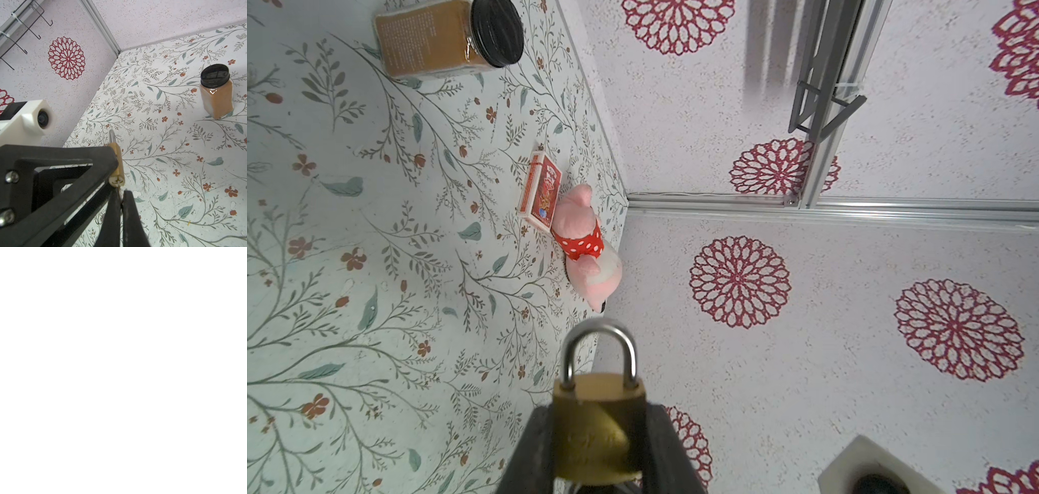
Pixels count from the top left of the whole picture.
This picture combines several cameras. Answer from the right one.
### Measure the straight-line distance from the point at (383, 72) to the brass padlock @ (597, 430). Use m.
0.296

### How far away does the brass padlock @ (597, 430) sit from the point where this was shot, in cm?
8.2

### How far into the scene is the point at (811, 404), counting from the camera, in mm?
669

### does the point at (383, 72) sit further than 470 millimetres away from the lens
no

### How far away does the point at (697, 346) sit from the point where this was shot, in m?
0.748

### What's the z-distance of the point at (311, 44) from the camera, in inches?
7.4

